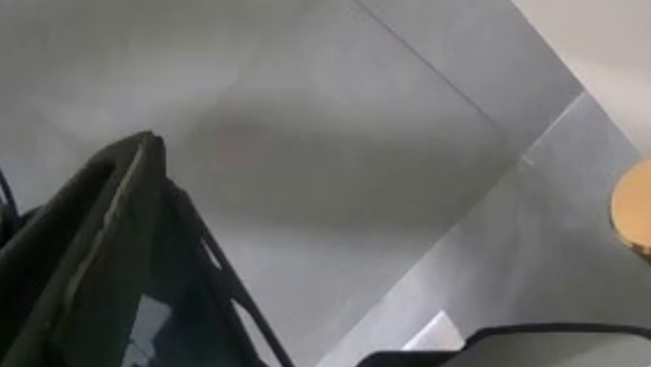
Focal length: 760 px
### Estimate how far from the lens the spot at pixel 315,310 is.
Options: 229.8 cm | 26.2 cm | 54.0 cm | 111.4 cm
111.4 cm

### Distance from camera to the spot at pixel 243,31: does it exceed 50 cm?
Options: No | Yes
Yes

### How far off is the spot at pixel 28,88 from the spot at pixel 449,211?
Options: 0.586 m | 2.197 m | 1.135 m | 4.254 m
0.586 m

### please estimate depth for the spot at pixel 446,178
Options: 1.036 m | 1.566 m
1.036 m

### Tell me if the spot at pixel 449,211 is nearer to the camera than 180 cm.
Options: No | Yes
Yes

